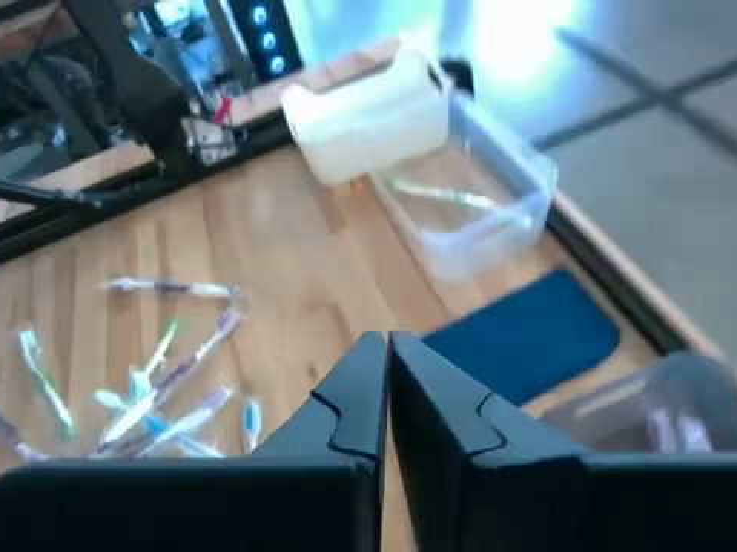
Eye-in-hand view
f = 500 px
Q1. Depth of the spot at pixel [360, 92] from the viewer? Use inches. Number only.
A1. 26.6

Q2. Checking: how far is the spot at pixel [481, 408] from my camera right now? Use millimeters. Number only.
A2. 72

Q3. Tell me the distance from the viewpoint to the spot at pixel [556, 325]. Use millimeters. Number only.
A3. 455

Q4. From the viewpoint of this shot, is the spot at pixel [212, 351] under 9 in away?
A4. No.

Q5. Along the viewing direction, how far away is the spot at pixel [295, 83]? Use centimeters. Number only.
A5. 82.5

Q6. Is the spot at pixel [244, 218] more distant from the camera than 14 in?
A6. Yes.

